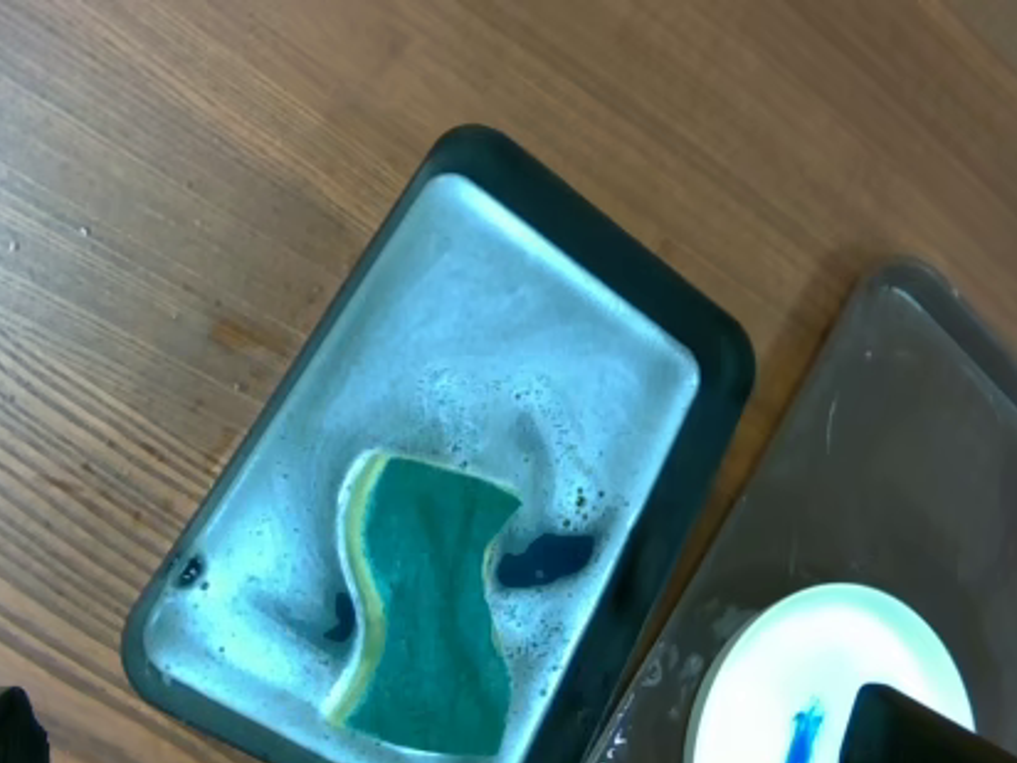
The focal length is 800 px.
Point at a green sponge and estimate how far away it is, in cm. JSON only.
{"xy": [420, 695], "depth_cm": 33.0}
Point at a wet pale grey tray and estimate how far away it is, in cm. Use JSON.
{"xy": [519, 356], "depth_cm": 37.9}
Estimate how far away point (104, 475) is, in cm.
31.3
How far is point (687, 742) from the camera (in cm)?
38.8
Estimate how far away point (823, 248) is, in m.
0.459
